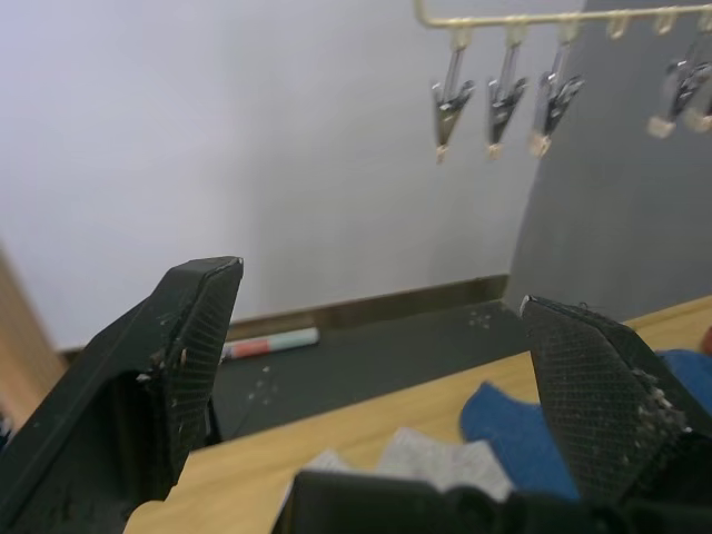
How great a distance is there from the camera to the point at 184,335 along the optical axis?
6.8cm

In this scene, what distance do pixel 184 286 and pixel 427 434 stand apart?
307mm

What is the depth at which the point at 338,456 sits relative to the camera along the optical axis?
334 millimetres

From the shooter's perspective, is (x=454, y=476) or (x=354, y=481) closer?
(x=354, y=481)

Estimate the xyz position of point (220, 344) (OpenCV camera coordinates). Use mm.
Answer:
(-27, 15, 88)

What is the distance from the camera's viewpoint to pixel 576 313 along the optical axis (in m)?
0.088

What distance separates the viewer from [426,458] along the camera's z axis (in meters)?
0.320

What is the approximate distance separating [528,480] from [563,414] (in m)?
0.252

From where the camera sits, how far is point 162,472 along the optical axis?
6.9 centimetres

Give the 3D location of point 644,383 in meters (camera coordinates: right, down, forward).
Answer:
(0.045, 0.018, 0.067)

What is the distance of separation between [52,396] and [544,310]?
9.3 cm

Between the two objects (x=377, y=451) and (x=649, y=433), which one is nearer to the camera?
(x=649, y=433)

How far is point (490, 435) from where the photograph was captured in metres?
0.328

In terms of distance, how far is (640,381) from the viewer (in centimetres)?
6.8

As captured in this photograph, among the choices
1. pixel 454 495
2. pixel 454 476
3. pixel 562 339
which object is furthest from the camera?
pixel 454 476

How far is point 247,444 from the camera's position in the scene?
0.360 metres

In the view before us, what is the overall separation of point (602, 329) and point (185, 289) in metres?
0.075

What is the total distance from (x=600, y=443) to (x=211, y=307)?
7.2cm

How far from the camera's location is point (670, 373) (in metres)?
0.069

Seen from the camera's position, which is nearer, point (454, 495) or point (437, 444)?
point (454, 495)

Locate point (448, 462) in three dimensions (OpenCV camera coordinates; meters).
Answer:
(0.067, 0.141, 0.315)

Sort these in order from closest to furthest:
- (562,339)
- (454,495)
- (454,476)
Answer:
(454,495) → (562,339) → (454,476)
